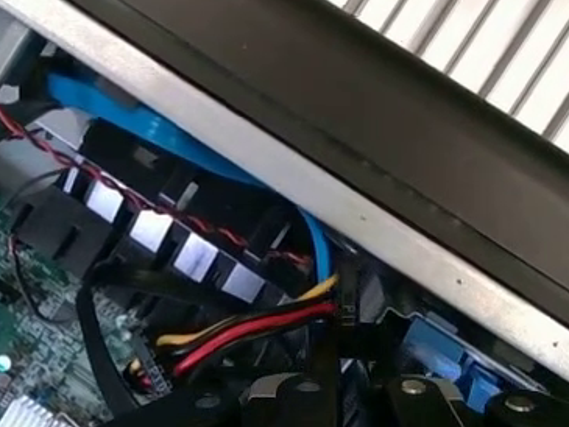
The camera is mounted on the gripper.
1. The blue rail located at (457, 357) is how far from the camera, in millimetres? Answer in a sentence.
From the viewpoint of this photo, the blue rail located at (457, 357) is 166 millimetres away.
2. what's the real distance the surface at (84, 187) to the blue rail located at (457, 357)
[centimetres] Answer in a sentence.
The 3D distance between the surface at (84, 187) and the blue rail located at (457, 357) comes to 15.2 centimetres.
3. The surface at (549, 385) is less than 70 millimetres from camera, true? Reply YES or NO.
NO
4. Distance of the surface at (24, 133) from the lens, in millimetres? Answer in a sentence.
The surface at (24, 133) lies at roughly 167 millimetres from the camera.
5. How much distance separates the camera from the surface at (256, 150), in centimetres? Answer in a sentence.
Along the camera's viewing axis, the surface at (256, 150) is 15.5 centimetres out.
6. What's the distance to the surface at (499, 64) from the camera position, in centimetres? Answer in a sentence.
From the lens, the surface at (499, 64) is about 31.7 centimetres away.
